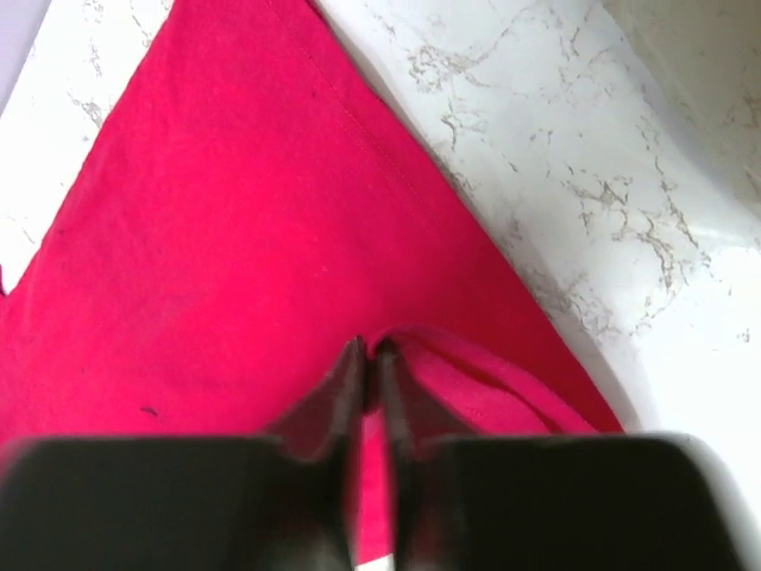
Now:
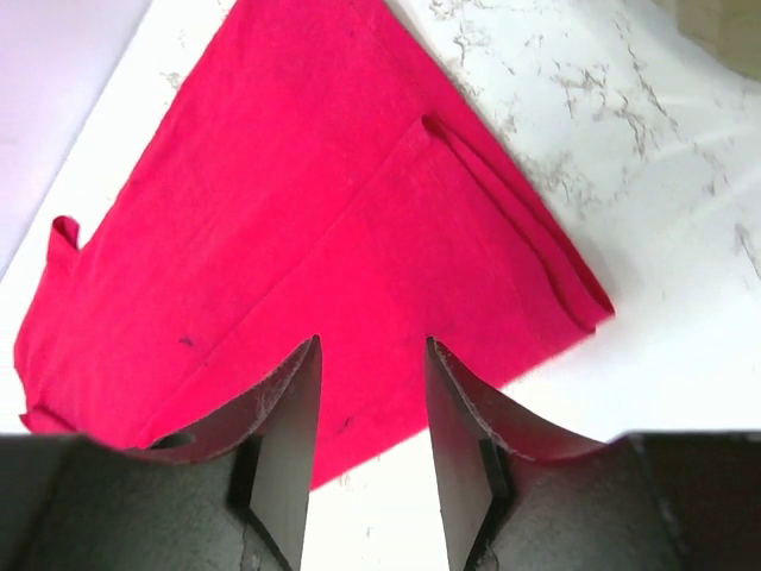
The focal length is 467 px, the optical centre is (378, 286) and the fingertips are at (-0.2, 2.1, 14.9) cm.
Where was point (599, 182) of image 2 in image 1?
[619, 311]
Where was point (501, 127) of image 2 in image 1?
[502, 231]
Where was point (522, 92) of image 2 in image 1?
[528, 194]
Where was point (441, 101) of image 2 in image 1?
[428, 191]
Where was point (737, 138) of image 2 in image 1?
out of view
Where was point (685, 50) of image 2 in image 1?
[720, 174]
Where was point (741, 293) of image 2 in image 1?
out of view
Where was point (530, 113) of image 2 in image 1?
[538, 220]
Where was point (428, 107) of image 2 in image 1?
[415, 200]
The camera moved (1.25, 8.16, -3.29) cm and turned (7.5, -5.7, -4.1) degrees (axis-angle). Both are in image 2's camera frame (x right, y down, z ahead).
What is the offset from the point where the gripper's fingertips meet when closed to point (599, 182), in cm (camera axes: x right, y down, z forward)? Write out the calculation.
Match in image 1: (619, 311)
Lens distortion: small
Corrected for the turn = (619, 311) rotated by (-7.5, 5.7, 4.1) degrees = (682, 397)
Shift in y = 397 - 182 = 215 px
Pixels from centre = 397 - 286 = 111 px
Depth = (focal length * move down - pixels from centre * move ahead) / shift = (467 * 8.16 - 111 * (-3.29)) / 215 = (3810.72 - (-365.19)) / 215 = 4175.91 / 215 = 19.4 cm
Right of the camera = (x - centre x) * depth / focal length = (599 - 378) * 19.4 / 467 = 9.2 cm
Down from the camera = (y - centre y) * depth / focal length = (182 - 286) * 19.4 / 467 = -4.3 cm
From the fingertips = (right, down, depth) - fingertips = (9.2, -4.3, 19.4) - (-0.2, 2.1, 14.9) = (9.4, -6.4, 4.5) cm
Between the fingers? no
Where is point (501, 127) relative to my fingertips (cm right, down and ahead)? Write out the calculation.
Match in image 1: (502, 231)
Lens distortion: small
Corrected for the turn = (502, 231) rotated by (-7.5, 5.7, 4.1) degrees = (554, 303)
Shift in y = 303 - 127 = 176 px
Pixels from centre = 303 - 286 = 17 px
Depth = (focal length * move down - pixels from centre * move ahead) / shift = (467 * 8.16 - 17 * (-3.29)) / 176 = (3810.72 - (-55.93)) / 176 = 3866.65 / 176 = 22.0 cm
Right of the camera = (x - centre x) * depth / focal length = (501 - 378) * 22.0 / 467 = 5.8 cm
Down from the camera = (y - centre y) * depth / focal length = (127 - 286) * 22.0 / 467 = -7.5 cm
From the fingertips = (right, down, depth) - fingertips = (5.8, -7.5, 22.0) - (-0.2, 2.1, 14.9) = (6.0, -9.6, 7.1) cm
Between the fingers? no
